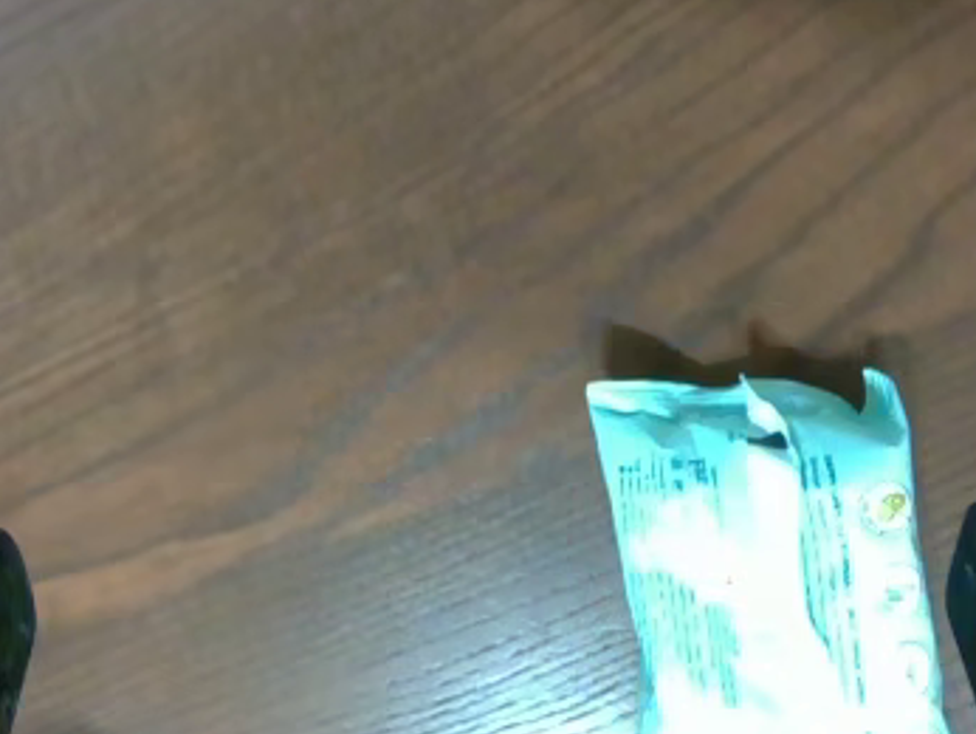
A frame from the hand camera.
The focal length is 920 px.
Estimate how much forward motion is left before the fingertips come level with the pale green packet near column 763, row 478. Tell me briefly.
Close to 10.7 centimetres.

Identify whether the pale green packet near column 763, row 478 is left or right of the gripper in the image. Tell me briefly.
Confirmed: right.

